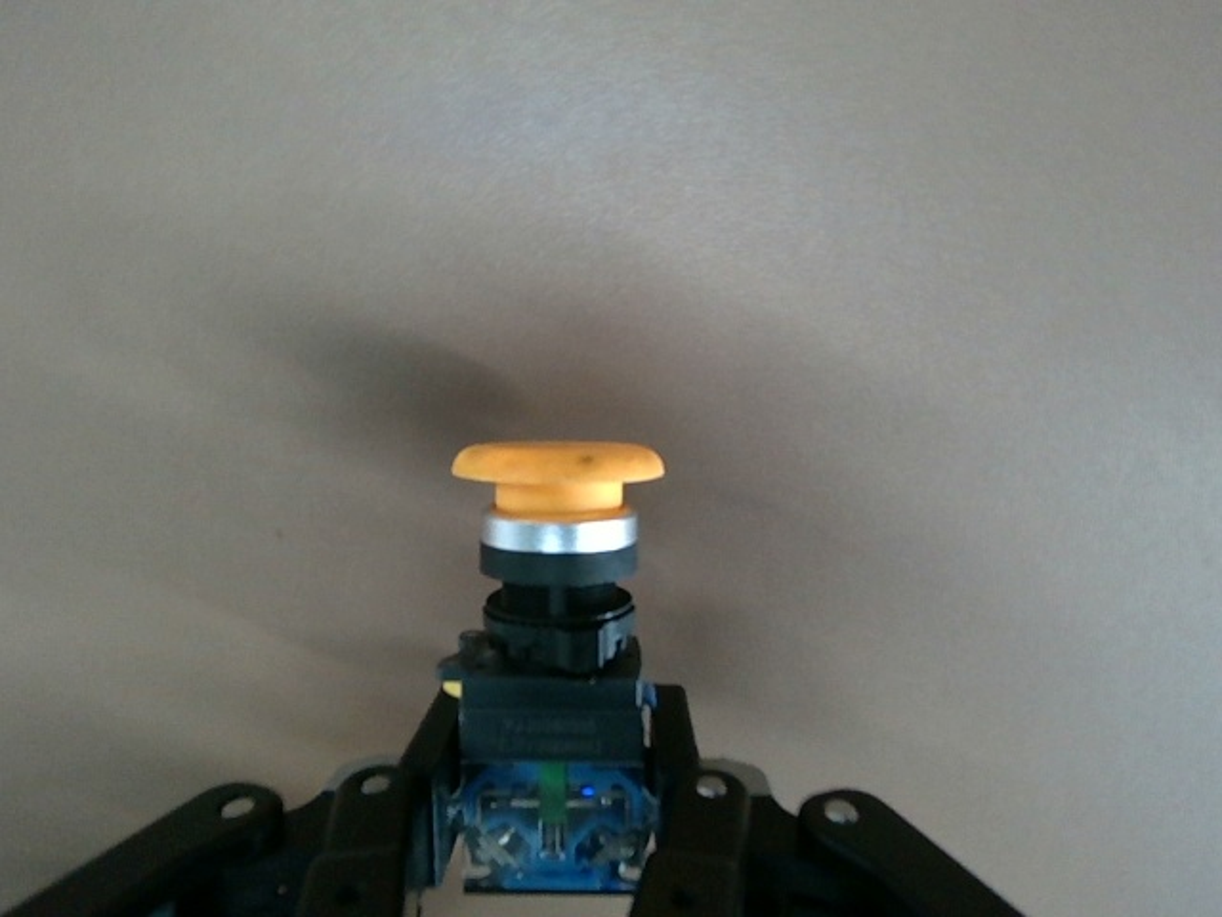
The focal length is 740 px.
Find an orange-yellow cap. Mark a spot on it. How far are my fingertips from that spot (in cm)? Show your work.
Where the fingertips would meet: at (567, 730), depth ≈ 16.4 cm
Orange-yellow cap: at (545, 482), depth ≈ 12.7 cm
Ahead = object depth - fingertip depth = 12.7 - 16.4 = -3.7 cm
Right of the fingertips ≈ -0.1 cm
Down from the fingertips ≈ -5.6 cm
Distance = √(ahead² + right² + down²) = √((-3.7)² + (-0.1)² + (-5.6)²) = 6.7 cm
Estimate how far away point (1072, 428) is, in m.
0.175
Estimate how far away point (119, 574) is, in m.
0.181
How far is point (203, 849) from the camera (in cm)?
10.1
